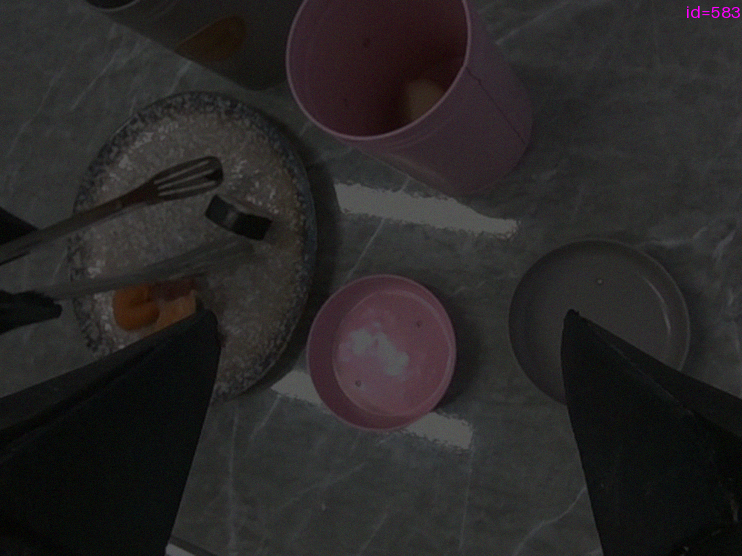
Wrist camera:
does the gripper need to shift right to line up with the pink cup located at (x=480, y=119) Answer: yep
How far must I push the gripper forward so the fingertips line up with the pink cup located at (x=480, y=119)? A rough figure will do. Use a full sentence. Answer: The axial distance from the jaws to the pink cup located at (x=480, y=119) is 19 cm.
